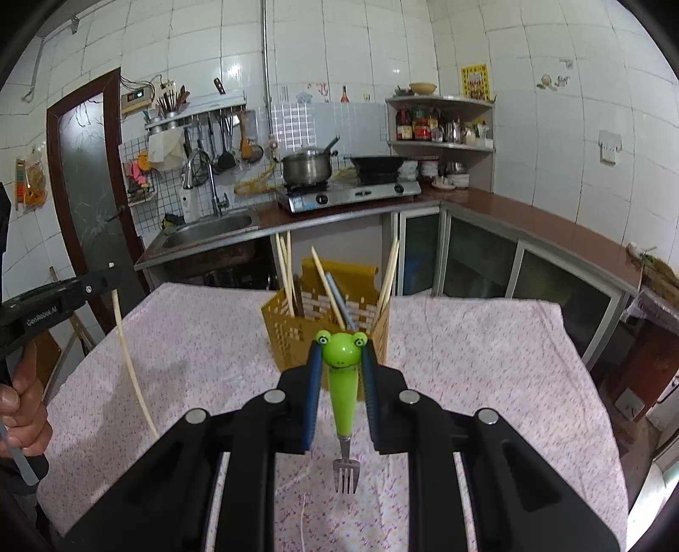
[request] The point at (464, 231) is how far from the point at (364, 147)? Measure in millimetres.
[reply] 887 mm
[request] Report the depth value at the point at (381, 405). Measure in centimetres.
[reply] 7.7 cm
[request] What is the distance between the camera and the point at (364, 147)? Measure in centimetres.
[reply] 161.4 cm
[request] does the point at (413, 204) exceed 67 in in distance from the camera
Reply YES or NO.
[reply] NO
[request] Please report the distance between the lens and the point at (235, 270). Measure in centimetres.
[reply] 135.7 cm
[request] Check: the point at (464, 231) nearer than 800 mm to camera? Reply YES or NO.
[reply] NO
